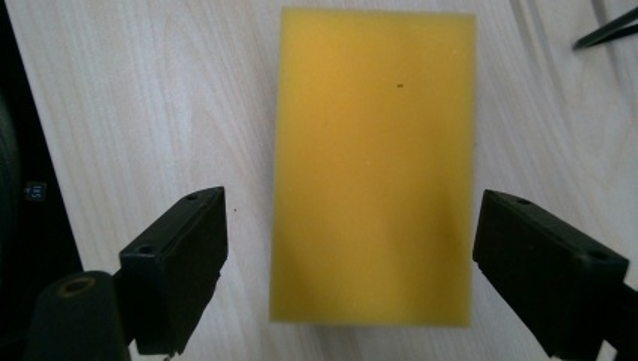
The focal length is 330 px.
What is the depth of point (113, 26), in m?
0.148
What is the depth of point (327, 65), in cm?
11.7
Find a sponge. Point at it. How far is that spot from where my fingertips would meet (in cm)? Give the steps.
Where the fingertips would meet: pixel (344, 199), depth: about 11.2 cm
Sponge: pixel (373, 164), depth: about 11.7 cm
Forward = object depth - fingertip depth = 11.7 - 11.2 = 0.5 cm
Right of the fingertips: about 1.1 cm
Down from the fingertips: about -1.2 cm
Total distance = sqrt(forward^2 + right^2 + down^2) = sqrt(0.5^2 + 1.1^2 + (-1.2)^2) = 1.7 cm
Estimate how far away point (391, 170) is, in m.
0.117
